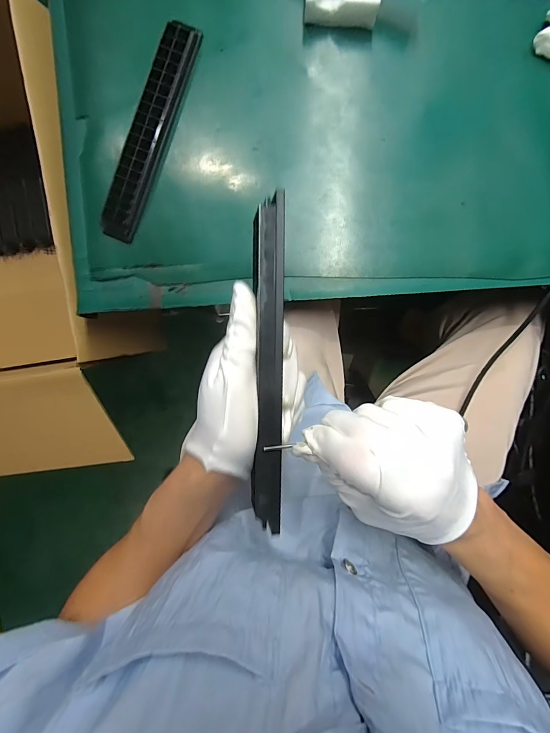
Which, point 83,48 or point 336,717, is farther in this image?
point 83,48

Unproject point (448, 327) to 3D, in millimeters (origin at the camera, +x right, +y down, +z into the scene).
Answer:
(271, -61, 547)

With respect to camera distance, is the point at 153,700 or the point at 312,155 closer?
the point at 153,700

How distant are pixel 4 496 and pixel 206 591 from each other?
1505mm

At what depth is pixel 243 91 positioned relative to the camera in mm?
381

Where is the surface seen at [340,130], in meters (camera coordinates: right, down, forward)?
(0.074, -0.267, 0.395)

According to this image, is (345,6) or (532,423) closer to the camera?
(345,6)

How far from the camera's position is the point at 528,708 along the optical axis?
0.556 ft

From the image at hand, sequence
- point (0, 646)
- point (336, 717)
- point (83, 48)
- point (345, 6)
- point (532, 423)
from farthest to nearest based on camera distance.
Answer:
1. point (532, 423)
2. point (83, 48)
3. point (345, 6)
4. point (0, 646)
5. point (336, 717)

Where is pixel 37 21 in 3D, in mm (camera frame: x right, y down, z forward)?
(-303, -441, 447)

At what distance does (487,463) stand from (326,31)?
1.699 ft

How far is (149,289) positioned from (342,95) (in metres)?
0.300

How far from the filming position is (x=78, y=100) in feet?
1.242

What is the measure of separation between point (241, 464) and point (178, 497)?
50 mm

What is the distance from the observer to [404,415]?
22.1 centimetres

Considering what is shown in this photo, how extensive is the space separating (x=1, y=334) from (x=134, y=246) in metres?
0.618

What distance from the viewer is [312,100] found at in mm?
383

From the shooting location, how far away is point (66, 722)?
6.12 inches

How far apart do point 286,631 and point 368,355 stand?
97.8 centimetres

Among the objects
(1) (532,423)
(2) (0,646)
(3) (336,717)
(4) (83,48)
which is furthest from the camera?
(1) (532,423)

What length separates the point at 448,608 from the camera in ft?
0.712

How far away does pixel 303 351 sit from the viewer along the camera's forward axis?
43.6 centimetres

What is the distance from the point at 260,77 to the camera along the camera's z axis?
0.377 metres
